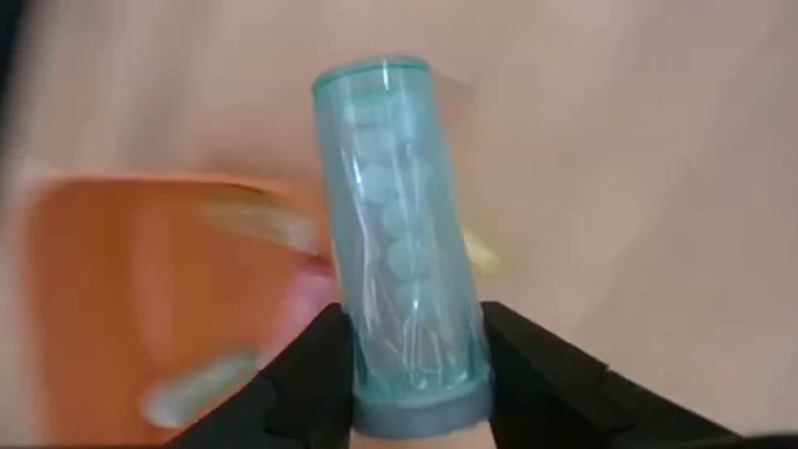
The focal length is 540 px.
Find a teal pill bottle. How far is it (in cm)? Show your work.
Pixel: (396, 228)
Edges: (377, 58), (428, 435)
Apparent span = sqrt((428 - 377)^2 + (435 - 58)^2) = 380 px
Real span: about 6.4 cm
Distance = focal length * real span / apparent span = 540 * 6.4 / 380 = 9.1 cm
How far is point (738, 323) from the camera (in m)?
0.25
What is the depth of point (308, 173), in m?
0.27
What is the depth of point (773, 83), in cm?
21.9
